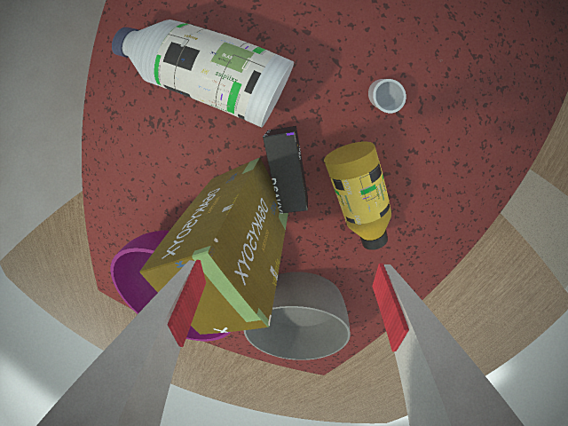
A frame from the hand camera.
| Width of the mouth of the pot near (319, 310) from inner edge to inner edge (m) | 0.139 |
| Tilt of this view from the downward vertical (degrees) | 32 |
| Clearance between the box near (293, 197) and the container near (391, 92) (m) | 0.075 |
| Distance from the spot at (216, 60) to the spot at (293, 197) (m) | 0.142 |
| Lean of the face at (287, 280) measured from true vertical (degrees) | 11 |
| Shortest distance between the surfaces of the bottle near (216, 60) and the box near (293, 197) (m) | 0.010 |
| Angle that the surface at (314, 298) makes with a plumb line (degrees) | 2 |
